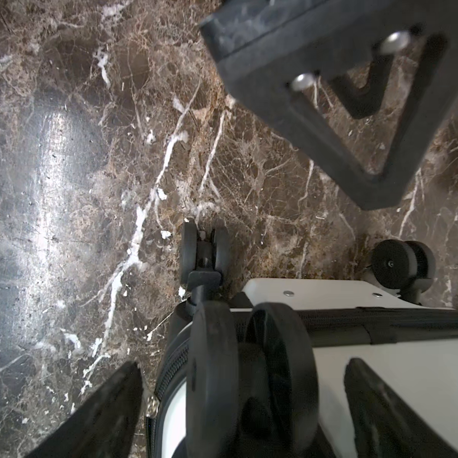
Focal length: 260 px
[request] Is the black zippers at (332, 321) left or right of the robot hand?
A. right B. left
[reply] A
[request] What is the forward (approach-axis) distance from the jaw tips to the black zippers at (332, 321)?
A. 7.5 cm B. 11.2 cm
[reply] A
